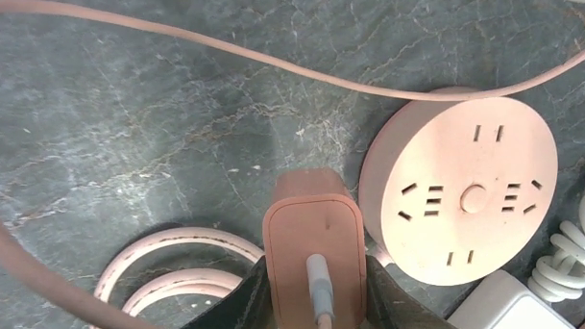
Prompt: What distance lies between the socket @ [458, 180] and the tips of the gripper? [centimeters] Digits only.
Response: 8.8

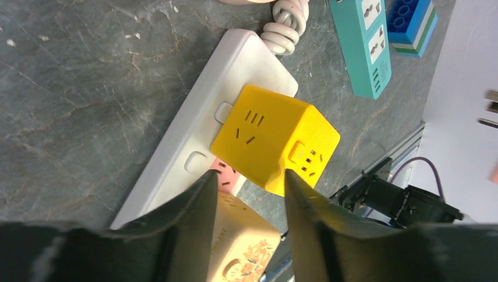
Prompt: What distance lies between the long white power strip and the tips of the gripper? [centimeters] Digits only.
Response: 8.0

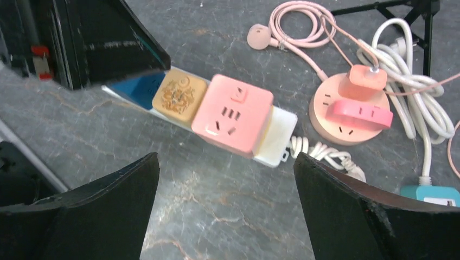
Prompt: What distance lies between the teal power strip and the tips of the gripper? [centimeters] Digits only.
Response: 29.4

